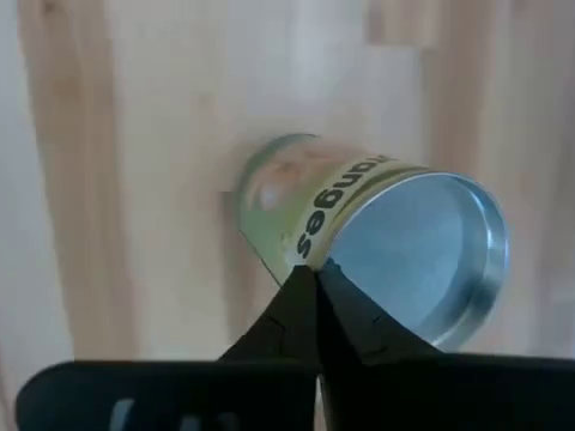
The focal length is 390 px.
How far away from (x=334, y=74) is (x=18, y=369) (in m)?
0.245

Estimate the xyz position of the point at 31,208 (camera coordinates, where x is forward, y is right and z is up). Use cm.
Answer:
(19.2, -13.1, 0.3)

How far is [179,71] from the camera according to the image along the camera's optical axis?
0.643 feet

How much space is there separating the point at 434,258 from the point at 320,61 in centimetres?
13.0

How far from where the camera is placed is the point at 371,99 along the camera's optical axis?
23.2cm

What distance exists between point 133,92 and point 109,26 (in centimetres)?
3.1

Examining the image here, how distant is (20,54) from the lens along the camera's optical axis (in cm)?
17.3

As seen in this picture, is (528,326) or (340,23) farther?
(528,326)

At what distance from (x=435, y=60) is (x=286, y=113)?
0.098 m

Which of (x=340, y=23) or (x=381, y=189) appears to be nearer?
(x=381, y=189)

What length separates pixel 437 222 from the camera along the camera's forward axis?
13.8cm

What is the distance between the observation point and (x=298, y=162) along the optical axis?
0.169 metres

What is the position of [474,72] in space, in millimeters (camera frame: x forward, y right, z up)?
(248, 117, 90)

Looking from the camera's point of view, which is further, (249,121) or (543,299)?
(543,299)

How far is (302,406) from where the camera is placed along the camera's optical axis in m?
0.035

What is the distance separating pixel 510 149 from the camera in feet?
0.896

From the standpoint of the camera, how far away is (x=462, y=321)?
0.147 m

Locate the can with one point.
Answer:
[362, 228]
